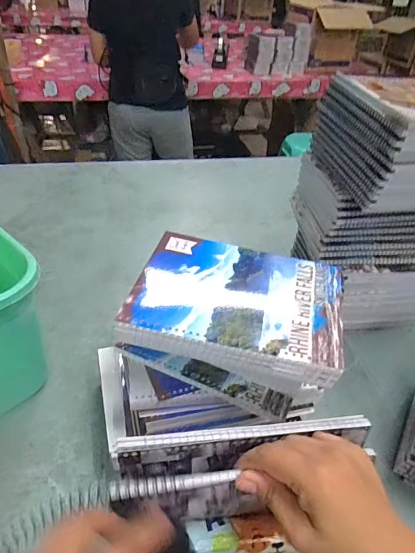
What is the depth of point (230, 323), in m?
0.385
